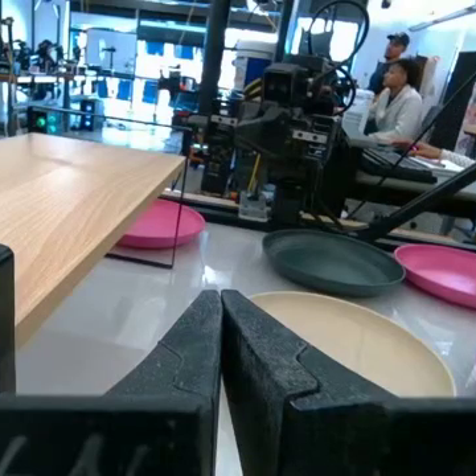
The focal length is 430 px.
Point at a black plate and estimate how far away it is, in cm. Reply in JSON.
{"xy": [327, 262], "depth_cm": 63.1}
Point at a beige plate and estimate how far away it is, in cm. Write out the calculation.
Location: (365, 341)
Endpoints: (278, 292), (454, 392)
Size in the image = sqrt((454 - 278)^2 + (392 - 292)^2) = 202 px
Actual size: about 17.9 cm
Depth = focal length * actual size / size in the image = 430 * 17.9 / 202 = 38.1 cm
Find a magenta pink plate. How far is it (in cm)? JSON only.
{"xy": [467, 278], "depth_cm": 64.0}
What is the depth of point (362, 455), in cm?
4.0
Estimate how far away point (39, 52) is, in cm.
405.6
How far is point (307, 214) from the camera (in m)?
0.79
